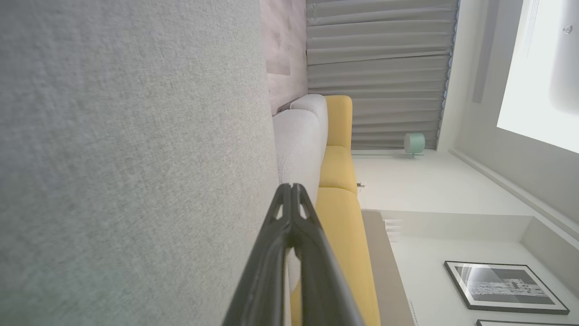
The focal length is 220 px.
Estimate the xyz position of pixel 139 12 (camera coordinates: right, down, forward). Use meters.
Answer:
(-0.083, -0.089, 0.117)

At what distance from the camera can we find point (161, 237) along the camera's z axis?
13.6 centimetres

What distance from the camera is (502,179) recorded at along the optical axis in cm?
233.7

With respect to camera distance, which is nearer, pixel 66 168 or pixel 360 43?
pixel 66 168

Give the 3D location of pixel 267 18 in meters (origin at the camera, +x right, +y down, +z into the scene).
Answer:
(-0.145, -1.047, 1.465)

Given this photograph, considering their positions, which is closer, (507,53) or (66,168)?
(66,168)

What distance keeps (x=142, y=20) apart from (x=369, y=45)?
12.315 feet

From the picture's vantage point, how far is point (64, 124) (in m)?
0.087

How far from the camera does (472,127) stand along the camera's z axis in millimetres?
2960

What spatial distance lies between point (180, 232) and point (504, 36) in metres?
3.752

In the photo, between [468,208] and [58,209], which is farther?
[468,208]

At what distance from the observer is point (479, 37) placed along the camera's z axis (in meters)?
2.770

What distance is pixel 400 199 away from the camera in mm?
2172

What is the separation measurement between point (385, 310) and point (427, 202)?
1.340m

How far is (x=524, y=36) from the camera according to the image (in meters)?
2.074

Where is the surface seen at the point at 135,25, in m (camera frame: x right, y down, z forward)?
(-0.084, -0.081, 0.116)

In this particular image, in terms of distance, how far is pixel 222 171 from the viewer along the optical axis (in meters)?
0.202

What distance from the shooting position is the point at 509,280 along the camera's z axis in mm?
1453

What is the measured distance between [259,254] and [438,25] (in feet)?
13.300

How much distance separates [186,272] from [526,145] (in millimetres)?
3206

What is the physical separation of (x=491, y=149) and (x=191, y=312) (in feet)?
11.689

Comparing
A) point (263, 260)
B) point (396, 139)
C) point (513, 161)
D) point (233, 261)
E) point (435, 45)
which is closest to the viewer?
point (263, 260)

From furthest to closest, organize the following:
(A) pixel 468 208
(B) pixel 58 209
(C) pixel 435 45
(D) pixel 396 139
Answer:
(D) pixel 396 139, (C) pixel 435 45, (A) pixel 468 208, (B) pixel 58 209
